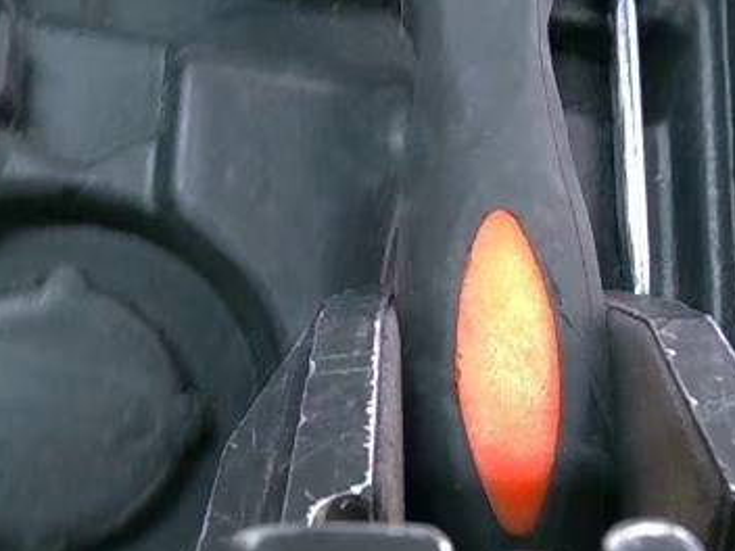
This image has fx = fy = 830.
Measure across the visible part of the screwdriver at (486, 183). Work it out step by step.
Actual size ≈ 1.9 cm
Endpoints: (400, 189), (575, 177)
Size in the image = √((575 − 400)² + (189 − 177)²) = 175 px
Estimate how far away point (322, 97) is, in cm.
11.0
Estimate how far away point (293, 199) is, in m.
0.11
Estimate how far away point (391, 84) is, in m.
0.12
